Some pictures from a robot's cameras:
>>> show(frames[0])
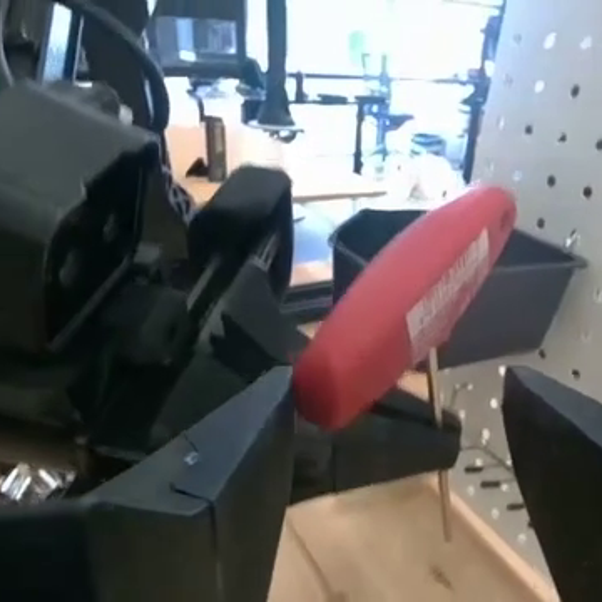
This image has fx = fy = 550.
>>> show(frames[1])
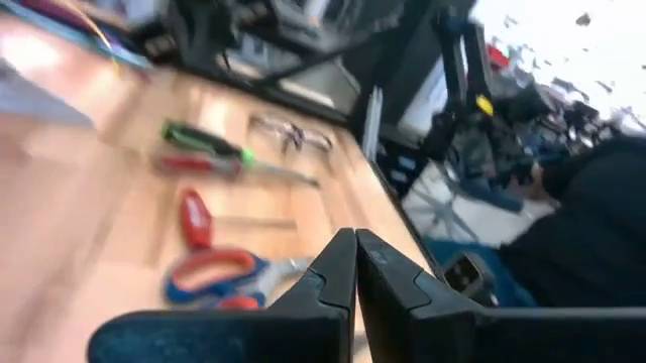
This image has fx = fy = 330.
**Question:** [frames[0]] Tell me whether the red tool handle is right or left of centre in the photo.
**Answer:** right

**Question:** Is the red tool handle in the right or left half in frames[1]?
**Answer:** left

